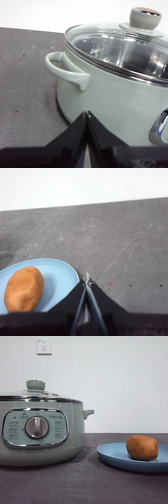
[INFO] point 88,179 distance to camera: 28 inches.
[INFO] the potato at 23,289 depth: 10 inches.
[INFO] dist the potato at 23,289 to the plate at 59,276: 4 inches.
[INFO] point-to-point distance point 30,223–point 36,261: 13 inches.
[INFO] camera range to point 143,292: 11 inches.
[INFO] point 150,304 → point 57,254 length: 10 inches.
